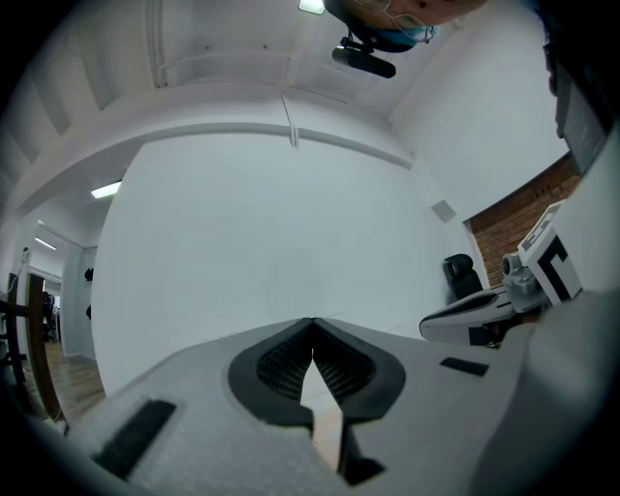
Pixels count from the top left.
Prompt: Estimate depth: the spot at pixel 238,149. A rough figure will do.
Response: About 68 centimetres.

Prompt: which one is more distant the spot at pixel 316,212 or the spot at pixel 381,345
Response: The spot at pixel 316,212 is the more distant one.

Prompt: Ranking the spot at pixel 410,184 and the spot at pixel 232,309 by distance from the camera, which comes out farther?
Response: the spot at pixel 410,184

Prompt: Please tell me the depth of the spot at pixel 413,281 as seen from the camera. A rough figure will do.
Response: That's 72 centimetres.

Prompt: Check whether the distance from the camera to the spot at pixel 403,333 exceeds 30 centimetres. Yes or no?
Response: Yes

